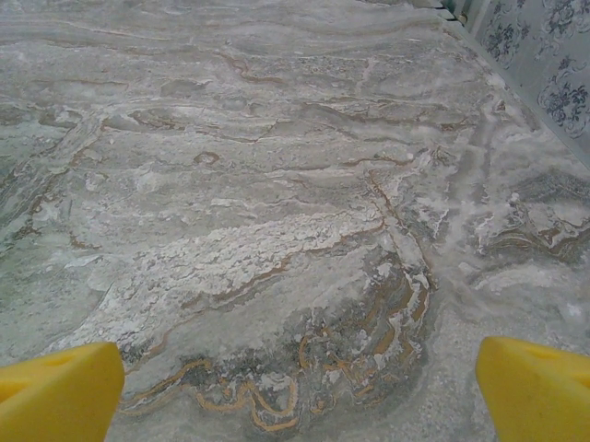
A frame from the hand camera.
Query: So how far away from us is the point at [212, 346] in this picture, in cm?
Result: around 14.7 centimeters
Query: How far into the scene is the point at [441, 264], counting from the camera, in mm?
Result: around 176 millimeters
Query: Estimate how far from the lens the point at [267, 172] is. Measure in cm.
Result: around 20.9 centimeters
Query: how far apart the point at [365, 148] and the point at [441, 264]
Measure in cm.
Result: around 8.8 centimeters
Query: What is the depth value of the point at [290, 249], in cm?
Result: around 17.8 centimeters
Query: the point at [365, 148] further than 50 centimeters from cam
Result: no
